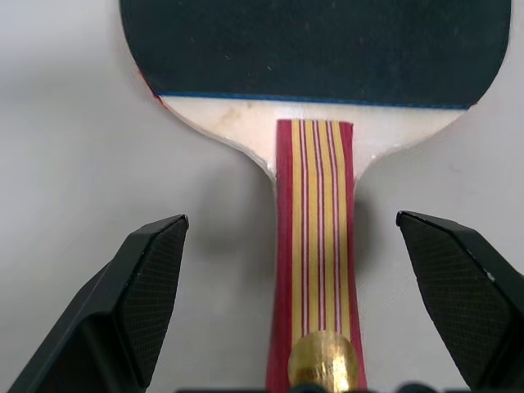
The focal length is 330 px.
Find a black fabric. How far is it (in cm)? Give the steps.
Position in the image: (382, 52)
Edges: (133, 53), (504, 53)
Size in pixels = 504 - 133 = 371 px
True size ≈ 15.2 cm
Depth = focal length × true size / size in pixels = 330 × 15.2 / 371 = 13.5 cm
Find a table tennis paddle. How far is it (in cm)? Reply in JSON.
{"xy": [319, 88], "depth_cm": 12.6}
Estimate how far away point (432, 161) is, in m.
0.132
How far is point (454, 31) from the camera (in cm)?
13.3
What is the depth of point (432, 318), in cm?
8.7
